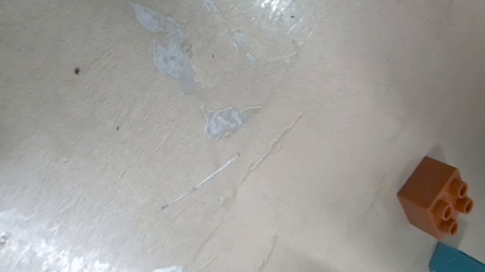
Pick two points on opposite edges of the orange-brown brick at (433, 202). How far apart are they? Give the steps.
Actual size ≈ 3.9 cm
Opposite edges: (417, 227), (456, 168)
Apparent size = √((456 - 417)² + (227 - 168)²) = 71 px
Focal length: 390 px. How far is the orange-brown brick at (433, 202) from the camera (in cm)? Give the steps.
Distance = focal length × actual size / apparent size = 390 × 3.9 / 71 = 21.4 cm
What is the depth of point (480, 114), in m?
0.260
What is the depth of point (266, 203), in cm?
18.2
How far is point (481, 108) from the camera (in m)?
0.259
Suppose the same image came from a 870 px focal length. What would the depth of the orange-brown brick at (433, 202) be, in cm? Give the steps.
Distance = focal length × actual size / apparent size = 870 × 3.9 / 71 = 47.8 cm
